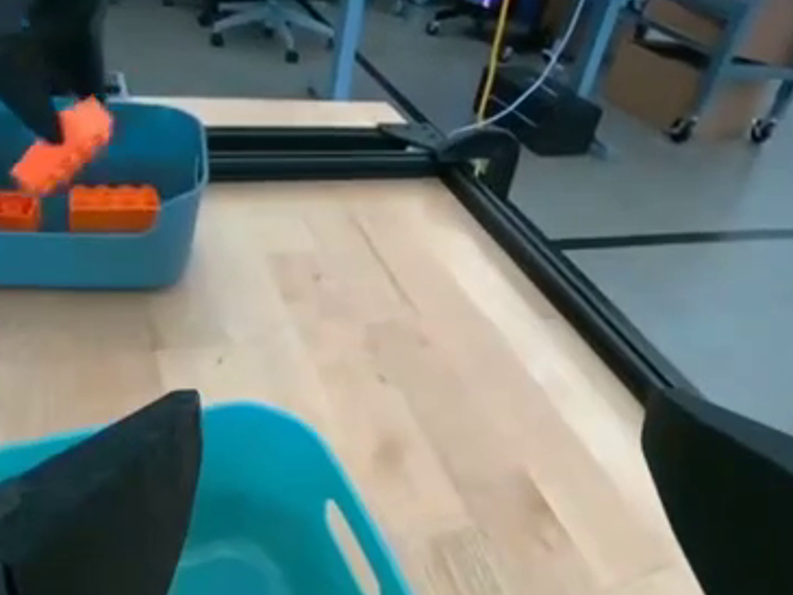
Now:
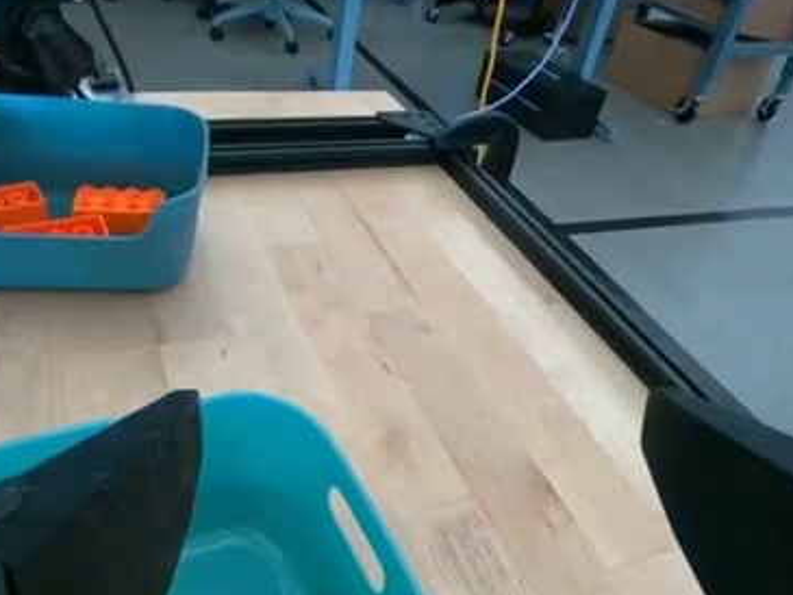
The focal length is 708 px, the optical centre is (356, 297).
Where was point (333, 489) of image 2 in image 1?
[329, 502]
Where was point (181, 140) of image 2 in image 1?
[178, 141]
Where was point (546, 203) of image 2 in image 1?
[541, 218]
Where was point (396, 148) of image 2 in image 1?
[396, 160]
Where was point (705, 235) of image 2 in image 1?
[697, 254]
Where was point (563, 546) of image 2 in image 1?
[558, 563]
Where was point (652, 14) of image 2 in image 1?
[650, 34]
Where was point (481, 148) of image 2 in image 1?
[479, 162]
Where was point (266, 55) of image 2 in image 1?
[265, 63]
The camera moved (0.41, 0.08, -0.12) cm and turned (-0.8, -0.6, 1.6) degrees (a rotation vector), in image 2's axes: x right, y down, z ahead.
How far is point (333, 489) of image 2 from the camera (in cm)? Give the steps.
Same point in image 1: (329, 502)
Lens distortion: small
Without the rotation = (329, 502) rotated by (0.8, 0.6, -1.6) degrees = (342, 492)
Parallax in x = 342 - 333 = 9 px, too small to triangulate
Depth: about 29.1 cm
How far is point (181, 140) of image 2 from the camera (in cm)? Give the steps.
Same point in image 1: (178, 141)
Lens distortion: small
Without the rotation = (178, 141) rotated by (0.8, 0.6, -1.6) degrees = (181, 136)
Parallax in y = 136 - 140 = -4 px, too small to triangulate
Depth: about 52.1 cm
